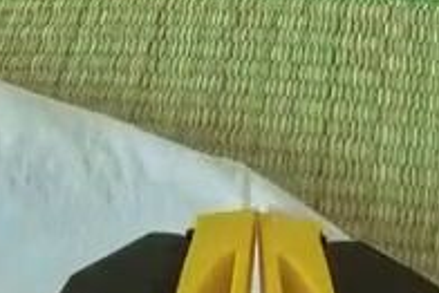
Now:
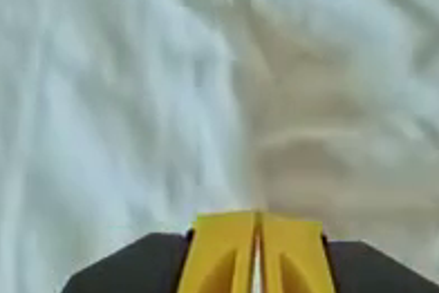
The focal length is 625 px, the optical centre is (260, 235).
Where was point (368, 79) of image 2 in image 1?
out of view
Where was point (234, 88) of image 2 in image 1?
out of view
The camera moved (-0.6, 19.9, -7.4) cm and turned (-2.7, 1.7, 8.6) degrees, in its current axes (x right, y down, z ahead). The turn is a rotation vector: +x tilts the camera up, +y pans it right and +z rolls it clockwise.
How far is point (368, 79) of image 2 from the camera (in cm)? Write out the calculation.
Match in image 1: out of view, so can't triangulate
Estimated depth ≈ 22.4 cm
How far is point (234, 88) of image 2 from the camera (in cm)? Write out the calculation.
Match in image 1: out of view, so can't triangulate
Estimated depth ≈ 22.7 cm
